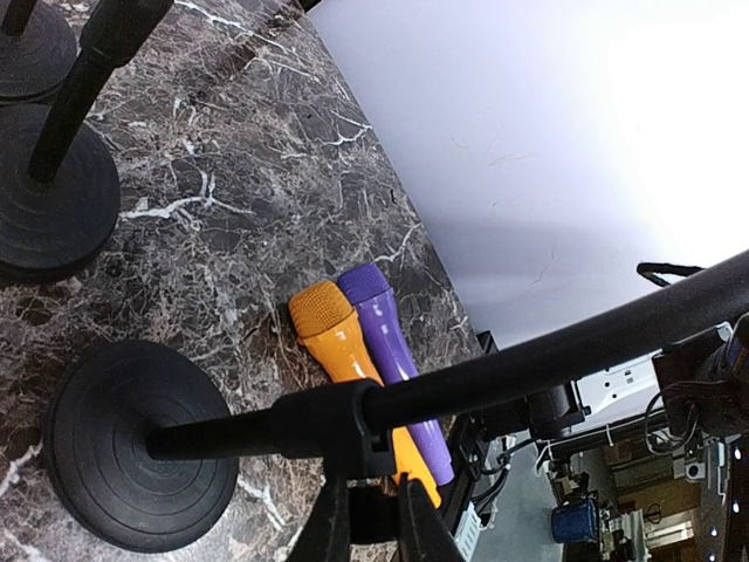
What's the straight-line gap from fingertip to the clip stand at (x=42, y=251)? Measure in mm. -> 184 mm
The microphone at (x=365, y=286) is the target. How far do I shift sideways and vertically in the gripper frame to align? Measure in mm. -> 3 mm to the left; 55 mm down
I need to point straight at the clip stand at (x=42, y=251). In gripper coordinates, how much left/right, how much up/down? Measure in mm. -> 160 mm to the left; 39 mm up
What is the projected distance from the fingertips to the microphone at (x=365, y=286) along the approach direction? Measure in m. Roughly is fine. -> 0.25 m
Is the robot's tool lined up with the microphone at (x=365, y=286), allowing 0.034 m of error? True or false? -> False
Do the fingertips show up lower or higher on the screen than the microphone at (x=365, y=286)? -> Lower
